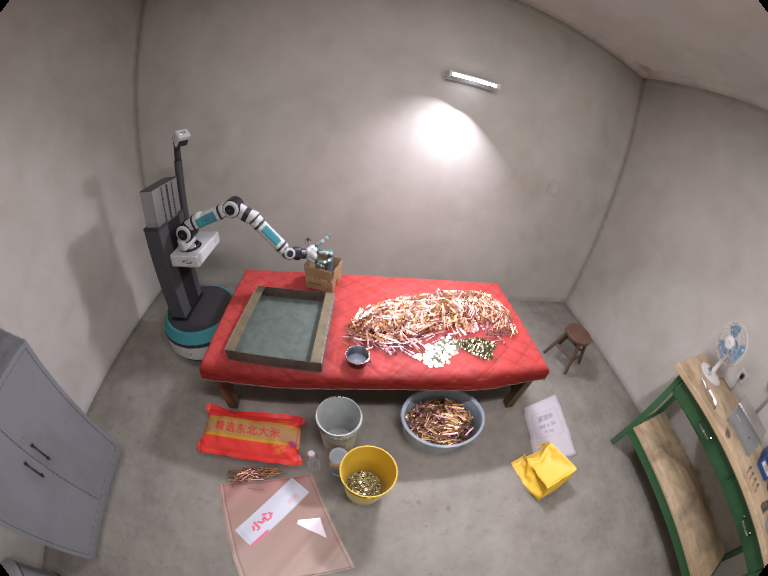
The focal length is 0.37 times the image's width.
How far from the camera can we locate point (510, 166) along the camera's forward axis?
188.6 centimetres

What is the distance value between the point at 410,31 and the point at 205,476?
9.262ft

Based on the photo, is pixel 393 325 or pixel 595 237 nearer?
pixel 393 325

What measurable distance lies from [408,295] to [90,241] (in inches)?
86.72

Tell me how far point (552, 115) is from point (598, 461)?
251.2 cm

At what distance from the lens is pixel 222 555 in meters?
0.727

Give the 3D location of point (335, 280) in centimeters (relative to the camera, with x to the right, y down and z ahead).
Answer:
(-29.1, -4.5, 169.2)

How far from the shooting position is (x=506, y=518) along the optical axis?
1043 millimetres

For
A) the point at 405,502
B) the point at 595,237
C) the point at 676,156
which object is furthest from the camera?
the point at 595,237

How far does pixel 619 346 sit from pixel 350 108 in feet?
9.660

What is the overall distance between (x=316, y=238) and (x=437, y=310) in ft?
3.628

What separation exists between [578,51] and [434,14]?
118.4cm

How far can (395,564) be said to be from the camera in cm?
85.2

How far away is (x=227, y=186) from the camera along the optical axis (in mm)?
1789

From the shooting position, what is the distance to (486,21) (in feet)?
4.011

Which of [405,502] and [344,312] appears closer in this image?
[405,502]

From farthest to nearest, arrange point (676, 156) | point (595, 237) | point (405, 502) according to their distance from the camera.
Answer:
point (595, 237) > point (676, 156) > point (405, 502)

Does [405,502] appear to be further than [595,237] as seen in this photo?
No

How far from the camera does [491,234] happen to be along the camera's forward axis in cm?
223.0

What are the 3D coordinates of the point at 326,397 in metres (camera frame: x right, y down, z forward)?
(-0.343, 0.654, 1.592)

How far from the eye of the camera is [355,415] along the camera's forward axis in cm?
129.5

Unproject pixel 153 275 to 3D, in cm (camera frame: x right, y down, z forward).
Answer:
(-205.7, -11.2, 195.9)

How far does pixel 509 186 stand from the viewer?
198.3 centimetres
